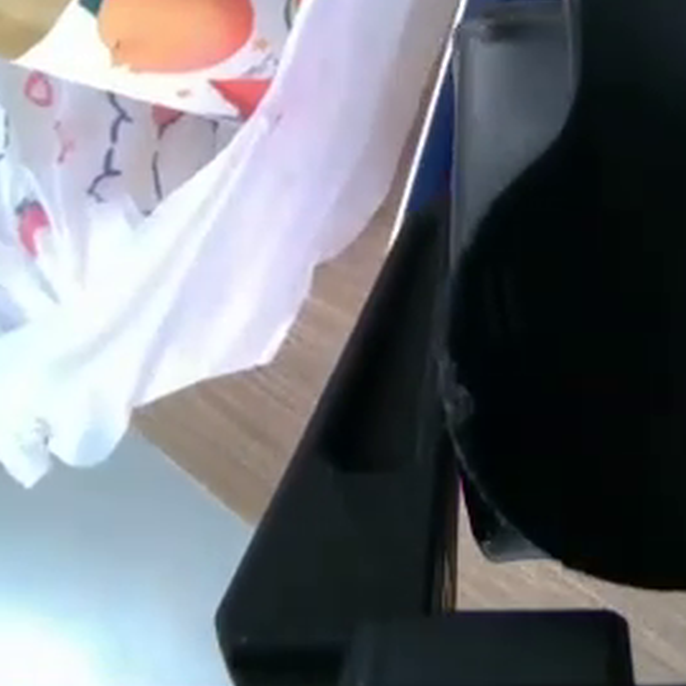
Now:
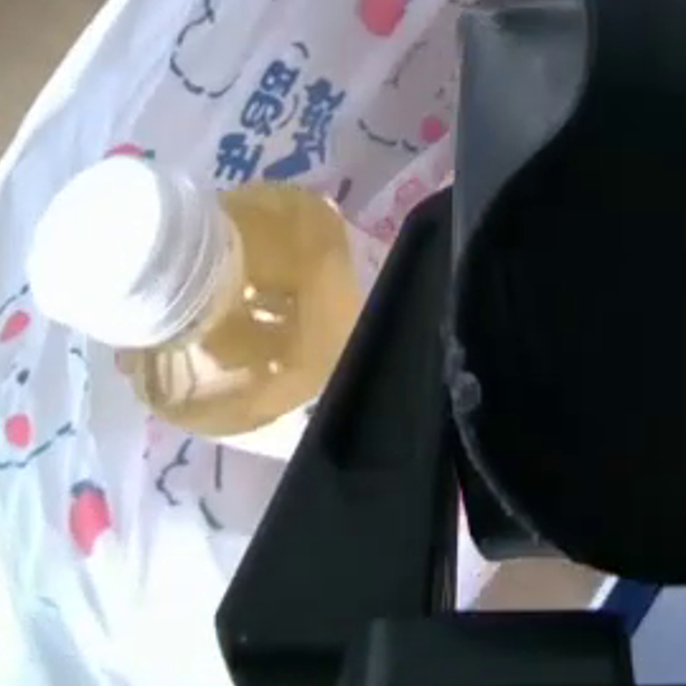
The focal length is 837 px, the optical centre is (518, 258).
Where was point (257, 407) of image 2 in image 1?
[46, 18]
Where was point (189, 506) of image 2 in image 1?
[118, 202]
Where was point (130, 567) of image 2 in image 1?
[66, 251]
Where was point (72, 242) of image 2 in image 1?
out of view
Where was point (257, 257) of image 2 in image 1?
out of view
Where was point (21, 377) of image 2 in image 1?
out of view
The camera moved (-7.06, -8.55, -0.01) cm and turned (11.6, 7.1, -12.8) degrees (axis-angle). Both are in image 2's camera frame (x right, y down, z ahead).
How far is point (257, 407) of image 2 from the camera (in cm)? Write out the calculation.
In image 1: (46, 18)
Lens distortion: small
With the camera's turn undone = (46, 18) rotated by (-11.6, -7.1, 12.8) degrees = (-22, 70)
Parallax in y = 70 - 407 = -337 px
Pixels from centre = 70 - 258 = -188 px
Depth = (focal length * move down - pixels from centre * move ahead) / parallax = (837 * (-8.55) - (-188) * (-0.01)) / (-337) = (-7156.35 - 1.88) / (-337) = -7158.23 / (-337) = 21.2 cm
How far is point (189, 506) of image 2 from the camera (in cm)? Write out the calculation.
In image 1: (118, 202)
Lens distortion: small
With the camera's turn undone = (118, 202) rotated by (-11.6, -7.1, 12.8) degrees = (-10, 267)
Parallax in y = 267 - 506 = -239 px
Pixels from centre = 267 - 258 = 9 px
Depth = (focal length * move down - pixels from centre * move ahead) / parallax = (837 * (-8.55) - 9 * (-0.01)) / (-239) = (-7156.35 - (-0.09)) / (-239) = -7156.26 / (-239) = 29.9 cm
